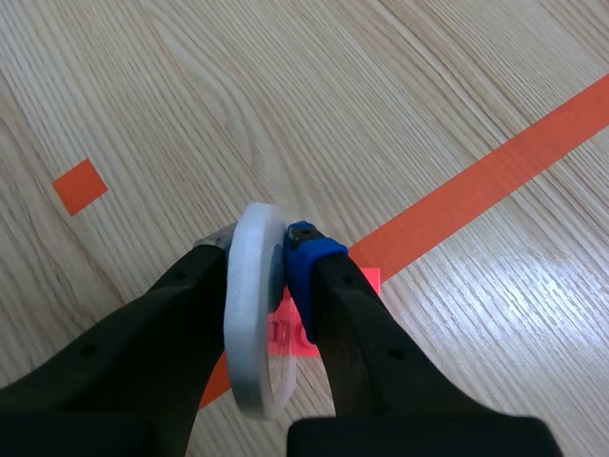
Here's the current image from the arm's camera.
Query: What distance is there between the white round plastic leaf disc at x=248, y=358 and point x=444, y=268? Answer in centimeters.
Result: 10.6
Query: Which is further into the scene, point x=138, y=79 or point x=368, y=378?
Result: point x=138, y=79
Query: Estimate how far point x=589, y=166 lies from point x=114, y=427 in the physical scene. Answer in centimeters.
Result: 20.4
